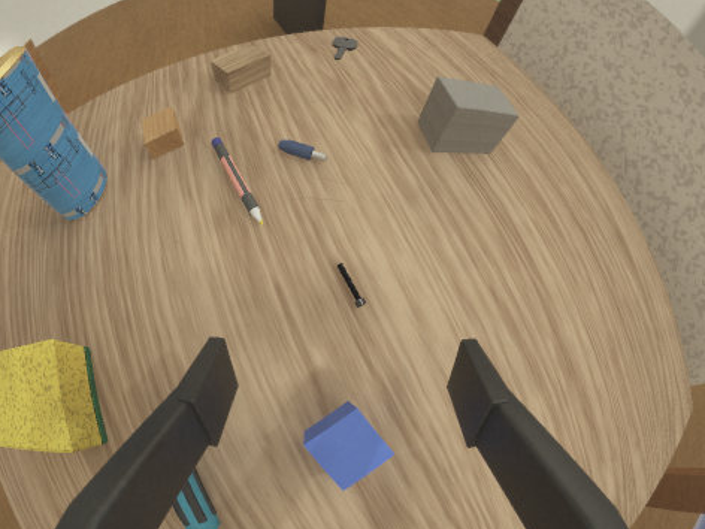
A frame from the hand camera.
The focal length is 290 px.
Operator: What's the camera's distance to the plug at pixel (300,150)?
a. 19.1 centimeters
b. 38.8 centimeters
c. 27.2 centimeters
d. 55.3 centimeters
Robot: a
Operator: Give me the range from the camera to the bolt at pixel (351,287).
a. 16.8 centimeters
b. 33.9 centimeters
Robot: a
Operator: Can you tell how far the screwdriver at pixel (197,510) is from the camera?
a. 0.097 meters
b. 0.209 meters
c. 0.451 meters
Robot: a
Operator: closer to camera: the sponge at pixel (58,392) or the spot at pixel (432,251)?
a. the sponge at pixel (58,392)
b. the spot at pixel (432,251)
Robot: a
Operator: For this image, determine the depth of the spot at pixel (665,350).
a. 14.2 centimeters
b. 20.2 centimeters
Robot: b
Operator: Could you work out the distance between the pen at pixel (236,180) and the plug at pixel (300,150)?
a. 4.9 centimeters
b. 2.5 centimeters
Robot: a
